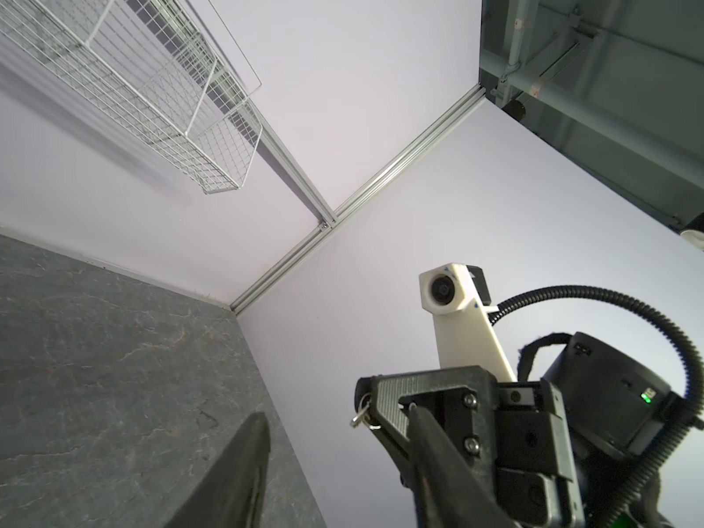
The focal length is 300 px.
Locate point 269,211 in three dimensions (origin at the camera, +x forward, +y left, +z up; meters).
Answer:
(0.738, 0.210, 0.124)

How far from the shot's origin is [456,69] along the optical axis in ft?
2.605

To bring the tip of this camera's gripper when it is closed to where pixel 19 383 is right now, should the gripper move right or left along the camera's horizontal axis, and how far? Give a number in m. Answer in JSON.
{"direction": "left", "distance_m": 0.365}

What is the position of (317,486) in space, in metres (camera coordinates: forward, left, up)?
(0.680, 0.082, -0.474)

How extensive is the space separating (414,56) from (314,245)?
1.679ft

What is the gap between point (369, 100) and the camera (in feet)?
2.247

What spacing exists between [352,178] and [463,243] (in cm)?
33.7

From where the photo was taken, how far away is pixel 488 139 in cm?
86.1

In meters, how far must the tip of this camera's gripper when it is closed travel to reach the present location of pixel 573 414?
0.198

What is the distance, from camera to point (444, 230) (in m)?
0.808

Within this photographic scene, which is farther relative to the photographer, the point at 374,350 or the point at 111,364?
the point at 374,350

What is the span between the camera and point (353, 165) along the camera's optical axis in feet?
2.615

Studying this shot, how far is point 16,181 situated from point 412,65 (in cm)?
75.8

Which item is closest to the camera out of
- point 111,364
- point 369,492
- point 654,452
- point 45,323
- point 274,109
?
point 654,452

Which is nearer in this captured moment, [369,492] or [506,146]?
[369,492]

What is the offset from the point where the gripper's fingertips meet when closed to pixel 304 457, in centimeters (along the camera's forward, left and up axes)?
(61.2, 10.7, -38.1)

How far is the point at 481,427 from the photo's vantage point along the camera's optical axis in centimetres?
16.6

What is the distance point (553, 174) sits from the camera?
779 millimetres

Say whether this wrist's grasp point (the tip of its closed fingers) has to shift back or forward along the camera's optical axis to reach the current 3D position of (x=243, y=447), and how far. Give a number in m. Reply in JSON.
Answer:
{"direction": "back", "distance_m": 0.020}

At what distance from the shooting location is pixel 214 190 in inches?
17.06

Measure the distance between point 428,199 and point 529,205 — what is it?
0.799ft

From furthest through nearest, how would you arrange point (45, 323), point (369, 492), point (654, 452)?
point (369, 492), point (45, 323), point (654, 452)

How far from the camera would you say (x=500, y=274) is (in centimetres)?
73.6

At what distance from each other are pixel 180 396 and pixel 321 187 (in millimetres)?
539

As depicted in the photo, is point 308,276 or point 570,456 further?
point 308,276

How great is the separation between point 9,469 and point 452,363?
16.36 inches

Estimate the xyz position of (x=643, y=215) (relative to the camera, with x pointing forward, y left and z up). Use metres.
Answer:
(0.696, -0.638, 0.101)
